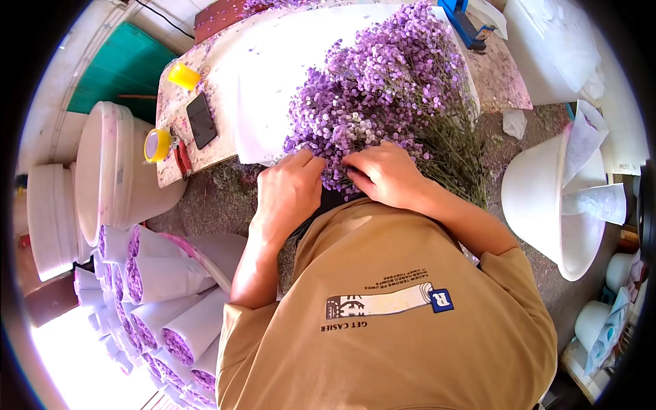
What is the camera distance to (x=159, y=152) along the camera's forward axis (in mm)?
447

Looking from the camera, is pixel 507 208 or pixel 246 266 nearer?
pixel 246 266

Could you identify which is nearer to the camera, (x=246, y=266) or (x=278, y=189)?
(x=278, y=189)

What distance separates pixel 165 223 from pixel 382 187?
1768 mm

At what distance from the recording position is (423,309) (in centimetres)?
18.5

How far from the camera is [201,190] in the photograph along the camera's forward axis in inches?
46.91

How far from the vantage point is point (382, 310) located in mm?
202

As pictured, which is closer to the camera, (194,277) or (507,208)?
(194,277)

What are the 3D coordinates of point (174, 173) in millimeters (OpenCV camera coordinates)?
(-488, -121, 495)

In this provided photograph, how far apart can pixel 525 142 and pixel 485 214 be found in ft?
4.66

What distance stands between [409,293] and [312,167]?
201 millimetres

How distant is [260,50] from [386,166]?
478mm

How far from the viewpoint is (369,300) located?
21.6 centimetres

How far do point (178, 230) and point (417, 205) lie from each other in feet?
5.24

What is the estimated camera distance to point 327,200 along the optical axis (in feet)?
1.35

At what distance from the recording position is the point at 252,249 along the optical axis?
29.8 centimetres

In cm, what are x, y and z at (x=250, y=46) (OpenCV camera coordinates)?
(-23.6, -46.7, 41.3)

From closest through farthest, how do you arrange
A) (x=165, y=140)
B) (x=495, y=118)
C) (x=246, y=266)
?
(x=246, y=266), (x=165, y=140), (x=495, y=118)

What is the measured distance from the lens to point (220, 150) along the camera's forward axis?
46.4 centimetres

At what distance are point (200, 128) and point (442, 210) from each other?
1.66m

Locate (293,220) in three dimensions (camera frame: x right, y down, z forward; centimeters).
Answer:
(-5.6, 0.9, 27.9)

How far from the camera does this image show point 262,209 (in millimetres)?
278

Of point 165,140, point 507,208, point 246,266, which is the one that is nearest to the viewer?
point 246,266
